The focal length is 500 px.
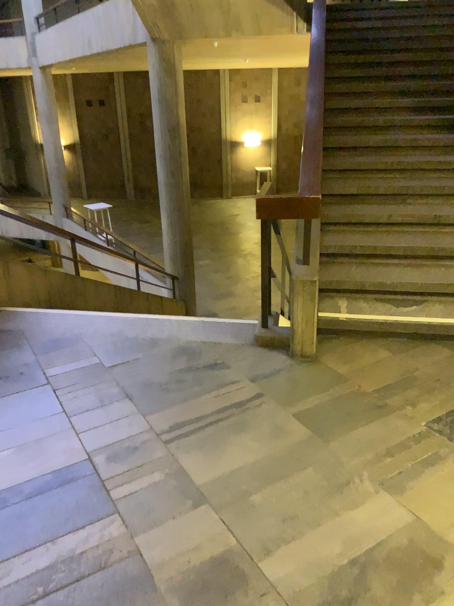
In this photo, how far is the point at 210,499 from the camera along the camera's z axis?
1887 millimetres

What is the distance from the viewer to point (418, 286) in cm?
327

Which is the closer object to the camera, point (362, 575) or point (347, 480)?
point (362, 575)

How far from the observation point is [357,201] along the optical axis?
3947mm

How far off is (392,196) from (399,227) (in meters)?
0.38

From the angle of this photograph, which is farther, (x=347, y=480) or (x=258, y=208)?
(x=258, y=208)

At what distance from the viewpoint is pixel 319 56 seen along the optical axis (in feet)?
12.7

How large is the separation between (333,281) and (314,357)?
73cm

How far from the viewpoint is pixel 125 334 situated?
3.20m

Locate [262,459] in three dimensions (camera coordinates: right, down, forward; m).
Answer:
(0.15, 0.68, 2.08)

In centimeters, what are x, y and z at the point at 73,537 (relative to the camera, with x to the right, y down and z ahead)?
(-53, 84, 174)

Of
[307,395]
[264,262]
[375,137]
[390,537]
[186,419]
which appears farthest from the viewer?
[375,137]

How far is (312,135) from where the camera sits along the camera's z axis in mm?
3021

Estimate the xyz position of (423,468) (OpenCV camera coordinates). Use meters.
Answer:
(0.79, 0.69, 2.00)

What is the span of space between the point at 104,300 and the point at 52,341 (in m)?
1.02

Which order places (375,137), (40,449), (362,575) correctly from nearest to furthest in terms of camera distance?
(362,575) → (40,449) → (375,137)

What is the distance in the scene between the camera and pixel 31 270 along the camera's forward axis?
13.3 ft

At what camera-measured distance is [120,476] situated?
2010 mm

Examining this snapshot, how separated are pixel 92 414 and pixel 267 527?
1.04 metres

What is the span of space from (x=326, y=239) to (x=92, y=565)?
8.96ft

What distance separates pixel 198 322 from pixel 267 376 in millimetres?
808

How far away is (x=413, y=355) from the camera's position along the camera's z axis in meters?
2.86

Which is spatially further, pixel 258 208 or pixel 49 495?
pixel 258 208
